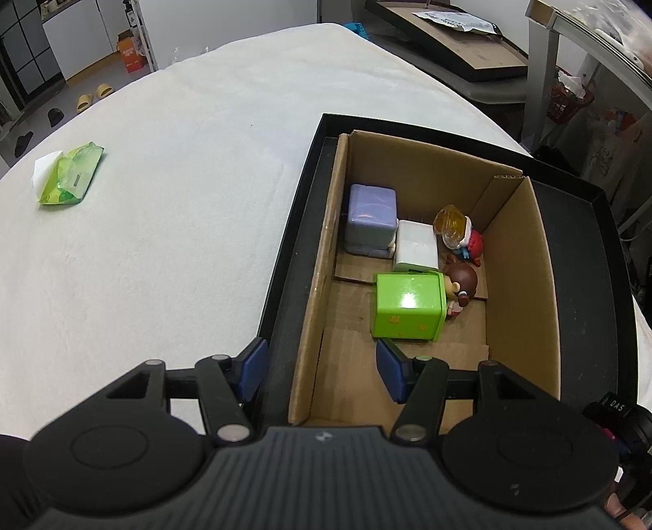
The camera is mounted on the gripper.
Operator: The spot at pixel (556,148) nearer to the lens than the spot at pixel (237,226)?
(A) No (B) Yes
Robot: (A) No
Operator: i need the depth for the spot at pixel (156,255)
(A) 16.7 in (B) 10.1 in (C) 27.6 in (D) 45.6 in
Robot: (B) 10.1 in
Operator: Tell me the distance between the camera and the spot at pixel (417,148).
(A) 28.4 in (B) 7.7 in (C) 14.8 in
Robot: (B) 7.7 in
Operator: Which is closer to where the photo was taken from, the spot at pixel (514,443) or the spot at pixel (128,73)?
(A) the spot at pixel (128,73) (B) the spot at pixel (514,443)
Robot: (B) the spot at pixel (514,443)
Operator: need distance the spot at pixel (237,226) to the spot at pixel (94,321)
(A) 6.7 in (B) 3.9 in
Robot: (A) 6.7 in
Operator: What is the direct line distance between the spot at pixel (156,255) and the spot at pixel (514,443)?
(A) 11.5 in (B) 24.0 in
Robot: (A) 11.5 in
